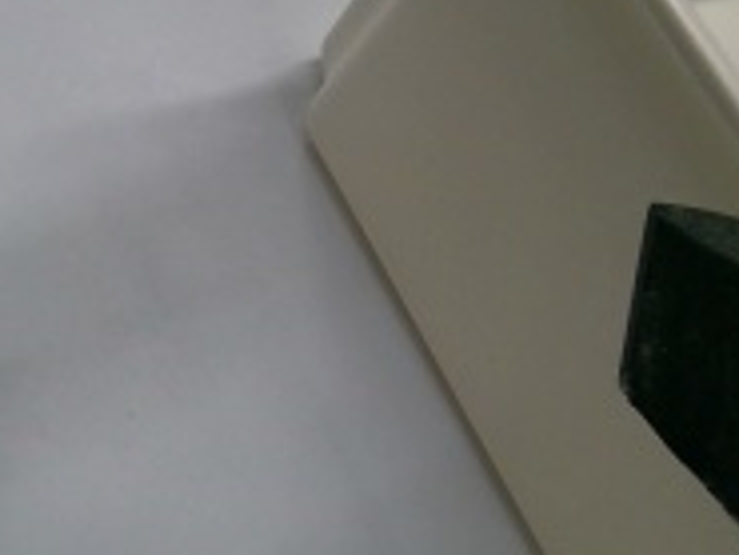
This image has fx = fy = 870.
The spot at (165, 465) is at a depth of 14 cm.
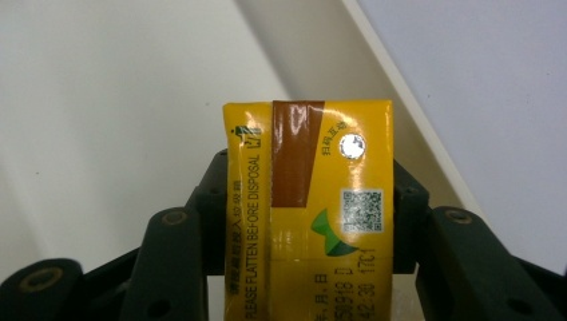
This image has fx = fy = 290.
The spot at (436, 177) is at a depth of 18 cm.
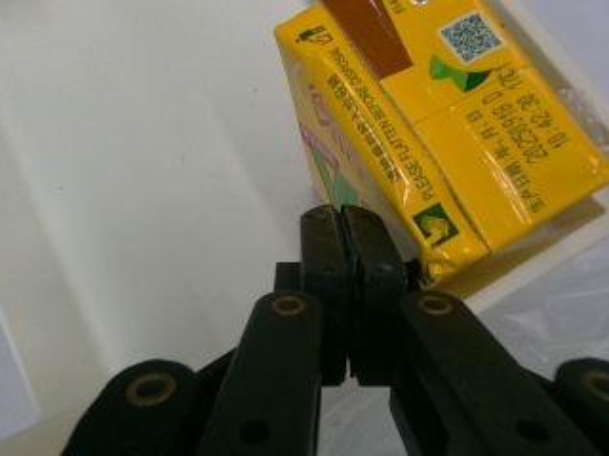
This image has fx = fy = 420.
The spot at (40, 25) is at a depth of 23 cm.
